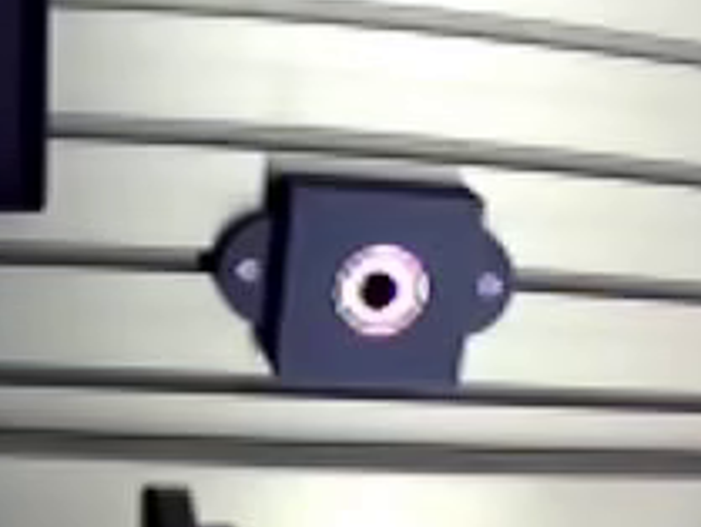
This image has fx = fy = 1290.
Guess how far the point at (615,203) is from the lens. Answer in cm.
About 52.5 cm.
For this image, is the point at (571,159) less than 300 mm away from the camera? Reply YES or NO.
NO
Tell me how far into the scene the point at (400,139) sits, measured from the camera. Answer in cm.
About 50.2 cm.
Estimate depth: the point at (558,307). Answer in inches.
The camera is 21.0 in from the point at (558,307).
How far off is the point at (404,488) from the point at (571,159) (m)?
approx 0.152 m
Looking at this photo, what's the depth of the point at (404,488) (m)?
It's about 0.533 m away.
